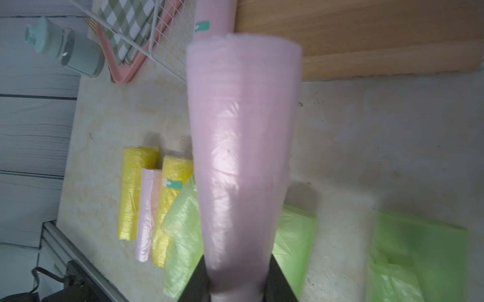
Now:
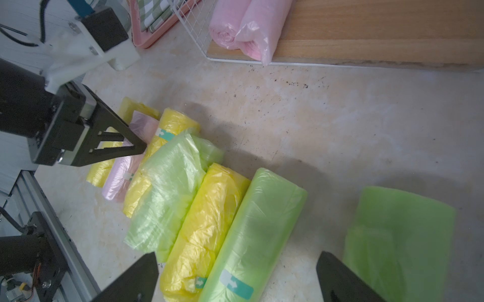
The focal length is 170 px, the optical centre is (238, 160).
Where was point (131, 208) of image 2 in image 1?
[161, 259]
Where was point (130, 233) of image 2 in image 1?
[166, 284]
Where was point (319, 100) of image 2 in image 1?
[316, 117]
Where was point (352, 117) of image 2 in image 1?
[353, 132]
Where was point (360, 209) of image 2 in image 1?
[376, 234]
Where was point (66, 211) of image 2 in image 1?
[97, 256]
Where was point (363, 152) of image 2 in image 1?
[369, 167]
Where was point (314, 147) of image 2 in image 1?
[320, 168]
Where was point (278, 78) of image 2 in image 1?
hidden
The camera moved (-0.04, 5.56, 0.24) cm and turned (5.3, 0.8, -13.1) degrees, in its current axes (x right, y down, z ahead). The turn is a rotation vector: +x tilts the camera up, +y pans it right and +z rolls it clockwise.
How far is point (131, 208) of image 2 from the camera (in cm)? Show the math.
Match in image 1: (161, 259)
Lens distortion: small, but non-square pixels can throw off triangulation
Estimated depth ≈ 20.2 cm
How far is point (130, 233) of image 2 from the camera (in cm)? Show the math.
Match in image 1: (166, 284)
Lens distortion: small, but non-square pixels can throw off triangulation
Estimated depth ≈ 17.5 cm
